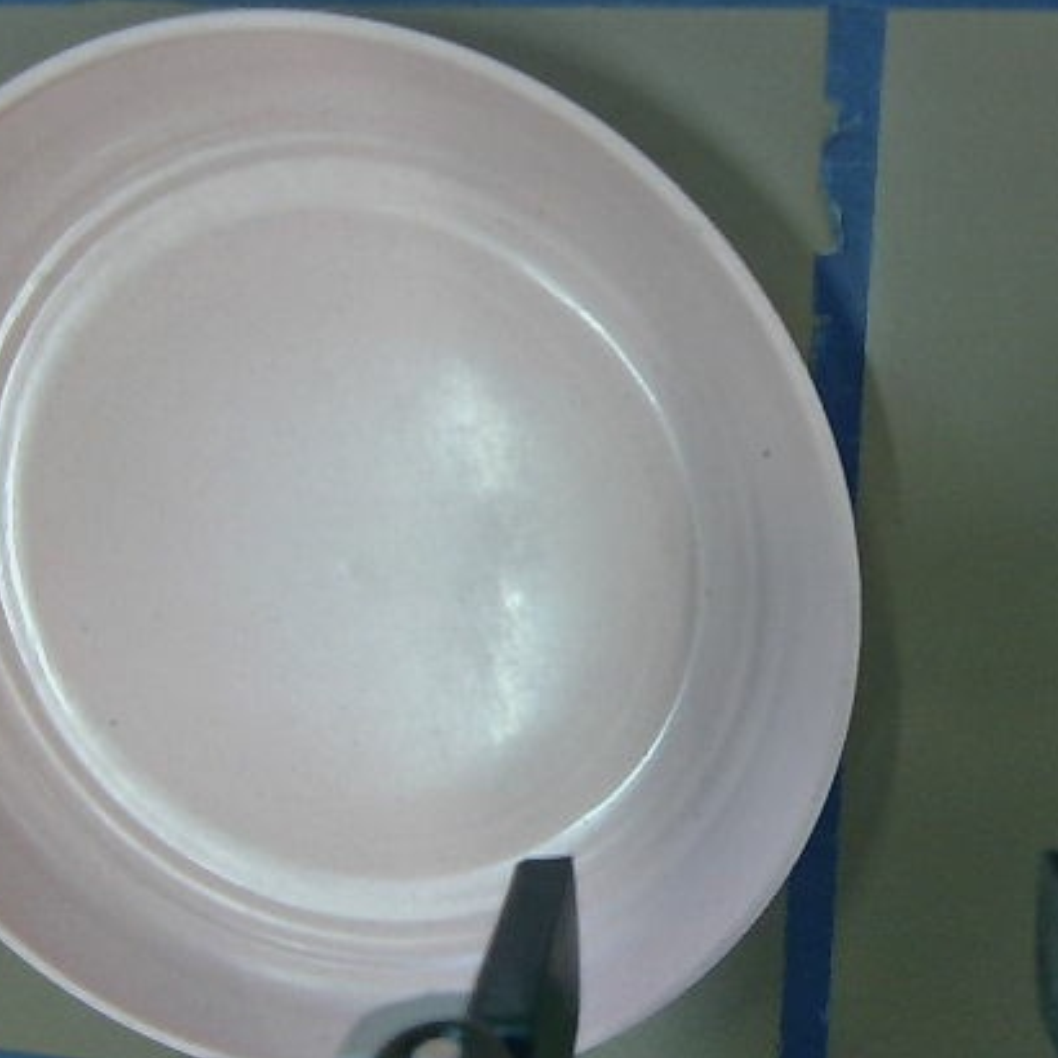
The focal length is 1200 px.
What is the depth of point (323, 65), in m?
0.20
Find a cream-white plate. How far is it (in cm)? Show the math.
Location: (370, 527)
Opposite edges: (369, 24), (369, 1007)
Size in pixels = 1007 - 24 = 983 px
Physical size ~ 19.2 cm
Distance = focal length * physical size / size in pixels = 1200 * 19.2 / 983 = 23.4 cm
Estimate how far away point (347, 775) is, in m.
0.25
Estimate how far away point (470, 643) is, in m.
0.24
